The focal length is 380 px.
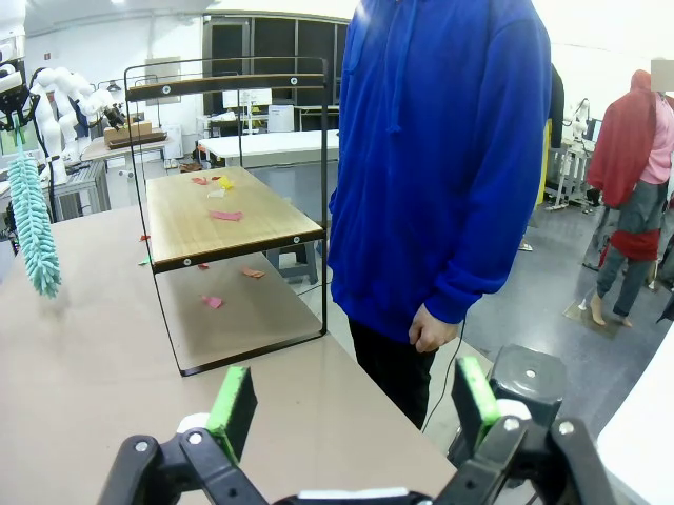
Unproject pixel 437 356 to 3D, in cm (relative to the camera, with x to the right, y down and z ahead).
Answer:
(46.2, 43.4, 168.0)

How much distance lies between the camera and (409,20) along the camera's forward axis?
0.499m

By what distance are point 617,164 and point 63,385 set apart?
229.0cm

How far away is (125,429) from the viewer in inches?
13.93

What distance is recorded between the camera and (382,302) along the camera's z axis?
696 mm

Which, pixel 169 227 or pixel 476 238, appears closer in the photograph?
pixel 169 227

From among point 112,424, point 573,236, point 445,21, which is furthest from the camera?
point 573,236

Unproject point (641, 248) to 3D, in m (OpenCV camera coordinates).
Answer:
(1.654, -0.075, 1.587)

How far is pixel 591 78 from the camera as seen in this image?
4224mm

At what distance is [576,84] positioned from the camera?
14.506 ft

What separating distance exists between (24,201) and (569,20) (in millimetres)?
6390

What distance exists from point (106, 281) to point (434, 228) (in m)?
0.606

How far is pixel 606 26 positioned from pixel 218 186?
608.1cm

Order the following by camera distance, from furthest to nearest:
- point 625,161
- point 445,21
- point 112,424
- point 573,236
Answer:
point 573,236 → point 625,161 → point 445,21 → point 112,424

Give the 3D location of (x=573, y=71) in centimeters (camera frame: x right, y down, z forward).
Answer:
(353.0, -287.4, 437.8)

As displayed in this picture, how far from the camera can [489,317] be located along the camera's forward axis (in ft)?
6.530

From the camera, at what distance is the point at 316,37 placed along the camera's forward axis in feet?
21.666

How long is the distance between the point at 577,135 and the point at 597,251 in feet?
6.477

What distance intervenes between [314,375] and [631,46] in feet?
20.181

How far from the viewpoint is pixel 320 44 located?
264.54 inches

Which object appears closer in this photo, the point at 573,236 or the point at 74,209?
the point at 74,209

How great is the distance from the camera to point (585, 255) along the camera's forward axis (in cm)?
271.9

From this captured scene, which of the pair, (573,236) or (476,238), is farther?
(573,236)
